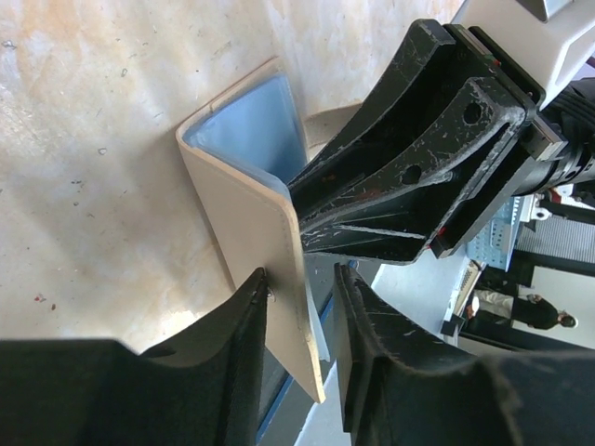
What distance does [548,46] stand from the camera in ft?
0.47

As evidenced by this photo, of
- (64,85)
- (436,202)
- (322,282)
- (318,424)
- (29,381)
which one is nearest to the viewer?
(29,381)

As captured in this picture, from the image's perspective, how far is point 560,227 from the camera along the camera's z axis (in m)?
4.17

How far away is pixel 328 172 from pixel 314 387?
0.10 m

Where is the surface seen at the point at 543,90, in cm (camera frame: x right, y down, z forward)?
(9.3, -5.0, 14.9)

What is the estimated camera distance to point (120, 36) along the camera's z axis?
0.14 metres

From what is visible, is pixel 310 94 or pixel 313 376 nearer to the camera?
pixel 313 376

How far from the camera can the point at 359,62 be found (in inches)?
11.59

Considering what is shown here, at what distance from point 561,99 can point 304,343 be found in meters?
0.16

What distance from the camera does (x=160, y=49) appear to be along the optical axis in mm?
153

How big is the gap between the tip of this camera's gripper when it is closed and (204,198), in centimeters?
5.5

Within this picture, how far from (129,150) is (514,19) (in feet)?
0.51

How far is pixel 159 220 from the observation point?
16.7 centimetres

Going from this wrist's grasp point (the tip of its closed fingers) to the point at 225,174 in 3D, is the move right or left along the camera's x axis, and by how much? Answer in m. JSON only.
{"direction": "left", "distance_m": 0.028}

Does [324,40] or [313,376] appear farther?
[324,40]

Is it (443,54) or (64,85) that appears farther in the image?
(443,54)

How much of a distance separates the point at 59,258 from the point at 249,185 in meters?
0.07

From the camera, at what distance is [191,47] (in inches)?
6.49

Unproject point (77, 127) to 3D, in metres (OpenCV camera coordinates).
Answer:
(-0.072, -0.031, 0.132)

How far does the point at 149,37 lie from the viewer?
0.15 metres

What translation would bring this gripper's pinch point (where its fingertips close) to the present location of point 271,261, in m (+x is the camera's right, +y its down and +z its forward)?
(-0.013, -0.006, -0.005)

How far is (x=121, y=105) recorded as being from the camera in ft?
0.47

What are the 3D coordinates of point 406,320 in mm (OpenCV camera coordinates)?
(27, 24, 97)

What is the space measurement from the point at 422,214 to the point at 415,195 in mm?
10

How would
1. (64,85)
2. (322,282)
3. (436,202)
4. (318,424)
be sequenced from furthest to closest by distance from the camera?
(318,424)
(322,282)
(436,202)
(64,85)

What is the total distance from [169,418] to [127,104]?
0.413 ft

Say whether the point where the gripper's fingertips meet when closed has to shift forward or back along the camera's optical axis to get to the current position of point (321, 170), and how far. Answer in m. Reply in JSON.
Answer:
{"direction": "forward", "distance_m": 0.043}
